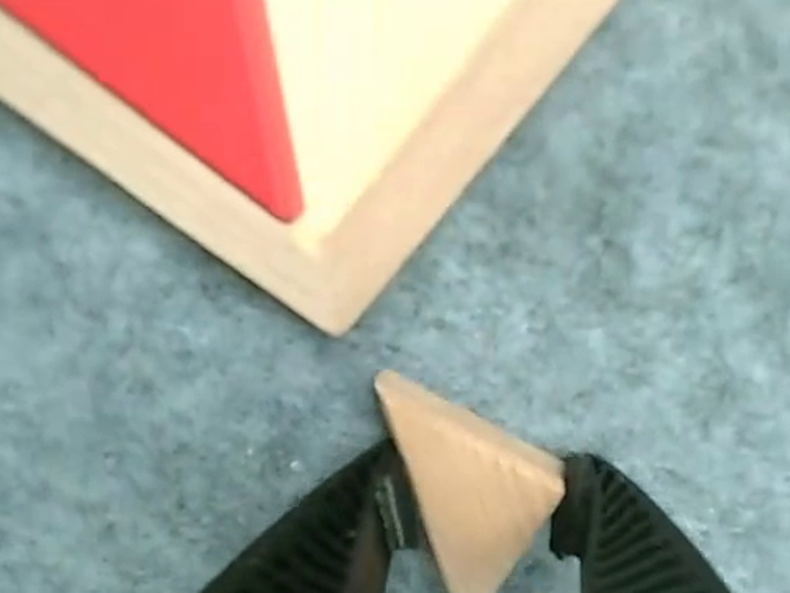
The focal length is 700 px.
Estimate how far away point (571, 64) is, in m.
0.095
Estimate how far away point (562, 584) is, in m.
0.130
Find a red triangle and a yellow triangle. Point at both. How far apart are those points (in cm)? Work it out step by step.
Red triangle: at (169, 30), depth ≈ 8.5 cm
Yellow triangle: at (490, 488), depth ≈ 10.9 cm
Difference in the image plane ≈ 7.2 cm
Depth difference = 10.9 - 8.5 = 2.4 cm
Distance = √(difference in the image plane² + depth difference²) = √(7.2² + 2.4²) = 7.6 cm
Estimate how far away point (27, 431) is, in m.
0.117
